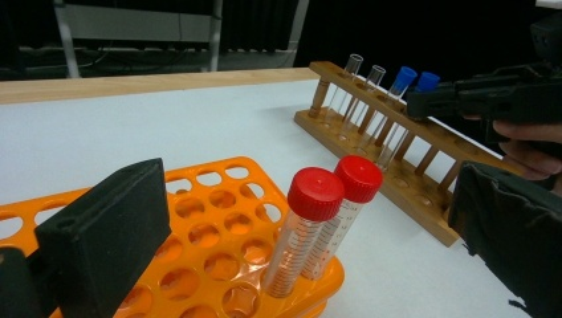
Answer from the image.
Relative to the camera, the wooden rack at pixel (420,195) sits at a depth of 12.1 inches.
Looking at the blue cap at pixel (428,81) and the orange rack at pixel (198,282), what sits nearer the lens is the orange rack.
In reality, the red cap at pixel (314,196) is 0.8 inches wide.
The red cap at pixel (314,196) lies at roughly 4.2 inches from the camera.
